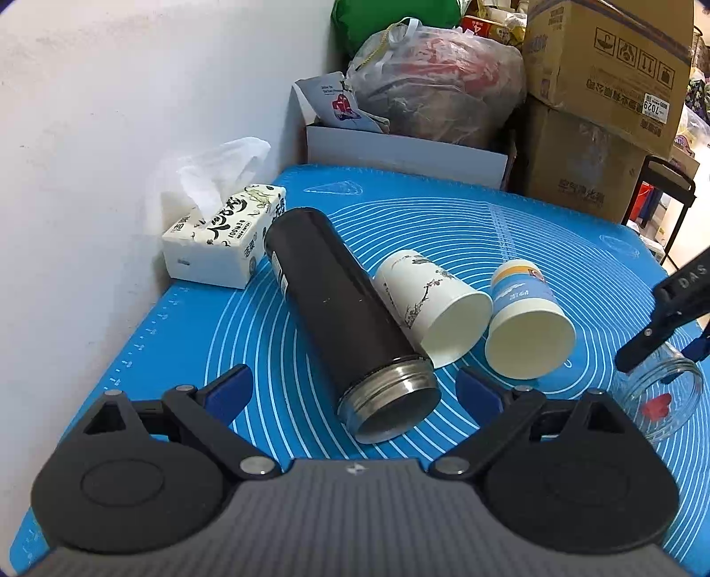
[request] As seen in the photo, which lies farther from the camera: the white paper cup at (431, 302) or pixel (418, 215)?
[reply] pixel (418, 215)
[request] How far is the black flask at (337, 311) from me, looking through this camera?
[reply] around 205 mm
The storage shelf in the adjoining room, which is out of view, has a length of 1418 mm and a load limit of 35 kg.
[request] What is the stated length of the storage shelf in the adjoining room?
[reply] The stated length of the storage shelf is 1418 mm.
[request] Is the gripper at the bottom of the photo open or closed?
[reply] Open
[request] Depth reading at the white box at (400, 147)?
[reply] around 538 mm
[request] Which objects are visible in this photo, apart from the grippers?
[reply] Black flask, two paper cups, clear glass, tissue pack, blue mat, cardboard boxes, plastic bags
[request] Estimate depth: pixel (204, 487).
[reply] around 49 mm
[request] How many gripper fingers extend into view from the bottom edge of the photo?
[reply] Two
